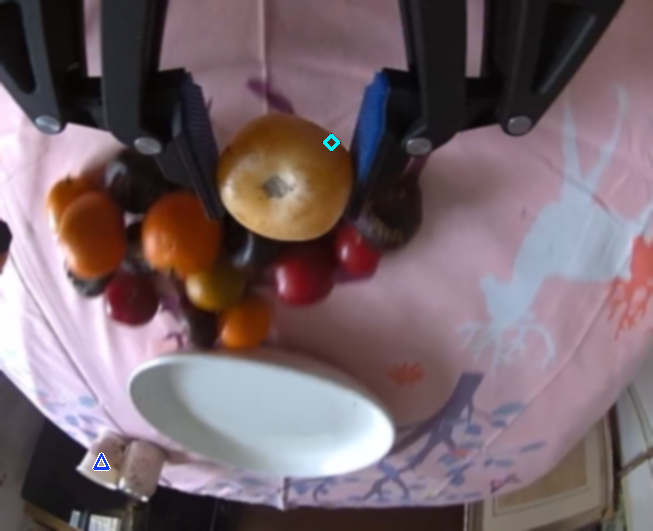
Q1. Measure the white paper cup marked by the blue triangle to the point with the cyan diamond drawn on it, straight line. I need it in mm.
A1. 554mm.

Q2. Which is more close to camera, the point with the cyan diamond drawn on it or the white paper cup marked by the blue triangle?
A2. The point with the cyan diamond drawn on it.

